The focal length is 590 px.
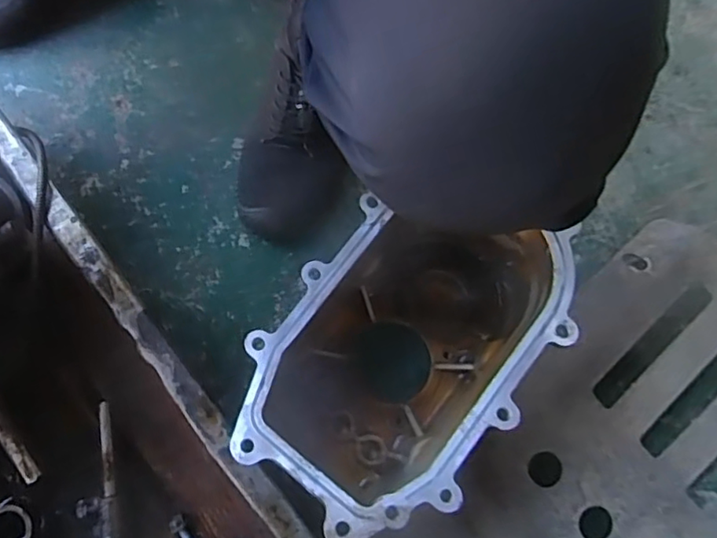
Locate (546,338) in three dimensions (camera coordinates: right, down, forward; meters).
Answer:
(0.122, 0.047, 0.429)

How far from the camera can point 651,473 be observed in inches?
21.67

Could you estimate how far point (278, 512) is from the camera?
40.9 cm

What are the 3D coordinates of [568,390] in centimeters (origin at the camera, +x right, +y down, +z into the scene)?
(16.8, 10.1, 53.3)

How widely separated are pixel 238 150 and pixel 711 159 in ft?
1.578

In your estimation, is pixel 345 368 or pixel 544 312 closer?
pixel 544 312

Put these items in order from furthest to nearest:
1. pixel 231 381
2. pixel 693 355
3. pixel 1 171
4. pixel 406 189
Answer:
pixel 693 355 → pixel 231 381 → pixel 1 171 → pixel 406 189

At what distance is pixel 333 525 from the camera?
0.384 m

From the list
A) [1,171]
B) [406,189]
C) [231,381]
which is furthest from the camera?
[231,381]

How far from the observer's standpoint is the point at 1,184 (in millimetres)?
429

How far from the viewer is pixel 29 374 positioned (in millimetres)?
479

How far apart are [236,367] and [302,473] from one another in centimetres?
15.6

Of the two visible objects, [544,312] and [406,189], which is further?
[544,312]

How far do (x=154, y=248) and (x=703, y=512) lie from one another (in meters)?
0.531

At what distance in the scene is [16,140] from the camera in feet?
1.392

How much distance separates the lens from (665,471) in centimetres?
55.6

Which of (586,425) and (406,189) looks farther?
(586,425)

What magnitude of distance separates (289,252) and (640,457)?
347 millimetres

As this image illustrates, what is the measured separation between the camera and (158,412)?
49.2cm

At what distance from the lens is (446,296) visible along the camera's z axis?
1.769 ft

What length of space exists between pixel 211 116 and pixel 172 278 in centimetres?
16.7

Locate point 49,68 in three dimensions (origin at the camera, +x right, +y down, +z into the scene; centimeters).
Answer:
(-31.3, -20.4, 54.6)

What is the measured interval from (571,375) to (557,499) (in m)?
0.101
